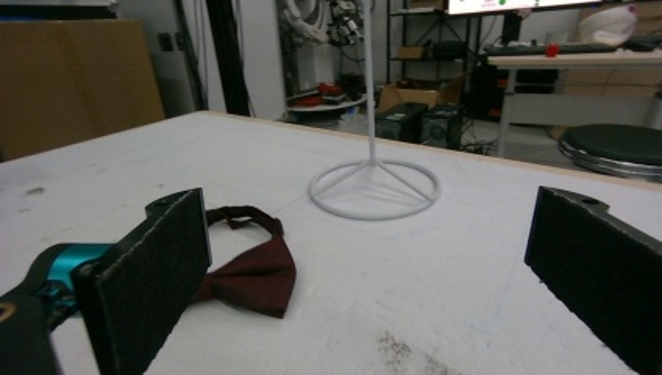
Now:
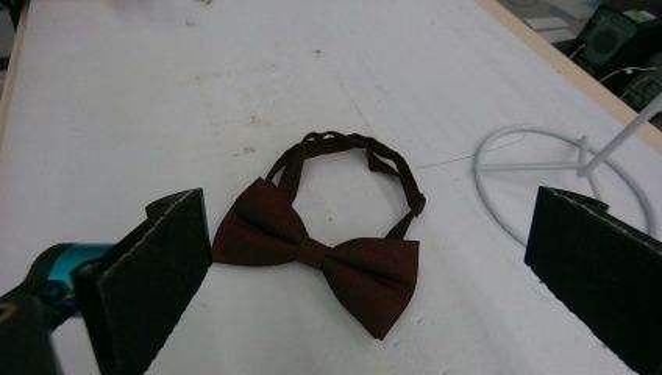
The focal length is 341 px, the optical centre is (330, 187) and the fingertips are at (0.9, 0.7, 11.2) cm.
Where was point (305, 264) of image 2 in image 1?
[200, 302]
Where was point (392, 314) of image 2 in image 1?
[285, 290]
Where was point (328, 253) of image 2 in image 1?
[214, 276]
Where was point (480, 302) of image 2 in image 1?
[352, 260]
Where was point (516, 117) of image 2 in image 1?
[325, 164]
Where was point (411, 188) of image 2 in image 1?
[266, 220]
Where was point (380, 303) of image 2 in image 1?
[271, 288]
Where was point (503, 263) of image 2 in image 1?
[358, 234]
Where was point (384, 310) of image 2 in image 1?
[277, 290]
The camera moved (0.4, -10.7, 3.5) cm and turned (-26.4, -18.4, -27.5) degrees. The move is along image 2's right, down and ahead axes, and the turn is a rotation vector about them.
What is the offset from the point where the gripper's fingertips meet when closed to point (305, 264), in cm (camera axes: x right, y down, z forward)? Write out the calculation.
In image 1: (200, 302)
Lens distortion: small
With the camera's turn undone = (200, 302) rotated by (26.4, 18.4, 27.5) degrees = (316, 101)
Parallax in y = 101 - 264 = -163 px
Pixels from centre = 101 - 187 = -86 px
Depth = (focal length * move down - pixels from centre * move ahead) / parallax = (341 * (-10.7) - (-86) * 3.5) / (-163) = (-3648.7 - (-301)) / (-163) = -3347.7 / (-163) = 20.5 cm
Right of the camera = (x - centre x) * depth / focal length = (305 - 330) * 20.5 / 341 = -1.5 cm
Down from the camera = (y - centre y) * depth / focal length = (264 - 187) * 20.5 / 341 = 4.6 cm
From the fingertips = (right, down, depth) - fingertips = (-1.5, 4.6, 20.5) - (0.9, 0.7, 11.2) = (-2.4, 3.9, 9.3) cm
Between the fingers? no
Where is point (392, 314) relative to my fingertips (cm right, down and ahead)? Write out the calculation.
In image 1: (285, 290)
Lens distortion: small
With the camera's turn undone = (285, 290) rotated by (26.4, 18.4, 27.5) degrees = (389, 129)
Parallax in y = 129 - 314 = -185 px
Pixels from centre = 129 - 187 = -58 px
Depth = (focal length * move down - pixels from centre * move ahead) / parallax = (341 * (-10.7) - (-58) * 3.5) / (-185) = (-3648.7 - (-203)) / (-185) = -3445.7 / (-185) = 18.6 cm
Right of the camera = (x - centre x) * depth / focal length = (392 - 330) * 18.6 / 341 = 3.4 cm
Down from the camera = (y - centre y) * depth / focal length = (314 - 187) * 18.6 / 341 = 6.9 cm
From the fingertips = (right, down, depth) - fingertips = (3.4, 6.9, 18.6) - (0.9, 0.7, 11.2) = (2.5, 6.2, 7.4) cm
Between the fingers? no
